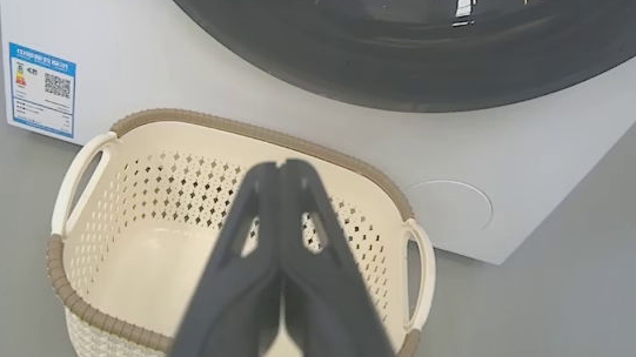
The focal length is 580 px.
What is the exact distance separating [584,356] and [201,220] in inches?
17.26

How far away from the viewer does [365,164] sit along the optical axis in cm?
55.7

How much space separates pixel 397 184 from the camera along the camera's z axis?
0.610 m

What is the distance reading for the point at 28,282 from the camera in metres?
0.526

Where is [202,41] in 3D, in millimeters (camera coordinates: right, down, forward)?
(-103, -121, 498)

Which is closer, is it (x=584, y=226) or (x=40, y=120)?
(x=40, y=120)

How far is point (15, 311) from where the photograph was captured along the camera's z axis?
1.662 feet

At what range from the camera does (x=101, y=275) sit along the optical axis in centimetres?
54.1

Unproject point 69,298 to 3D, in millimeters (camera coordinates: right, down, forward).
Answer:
(-162, 78, 386)

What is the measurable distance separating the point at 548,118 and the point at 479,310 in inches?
9.44

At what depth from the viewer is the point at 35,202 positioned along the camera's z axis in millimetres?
577

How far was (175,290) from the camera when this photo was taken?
564 mm

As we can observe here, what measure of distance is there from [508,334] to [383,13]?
39.5cm

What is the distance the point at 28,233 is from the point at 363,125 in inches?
13.32

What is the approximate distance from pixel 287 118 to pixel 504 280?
13.29 inches

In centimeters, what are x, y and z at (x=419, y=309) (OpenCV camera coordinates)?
(7.7, 9.8, 46.3)

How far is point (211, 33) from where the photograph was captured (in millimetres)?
450

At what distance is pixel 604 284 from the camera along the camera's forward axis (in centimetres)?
75.7

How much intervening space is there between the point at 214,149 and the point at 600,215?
1.935 ft

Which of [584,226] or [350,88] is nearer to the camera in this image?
[350,88]
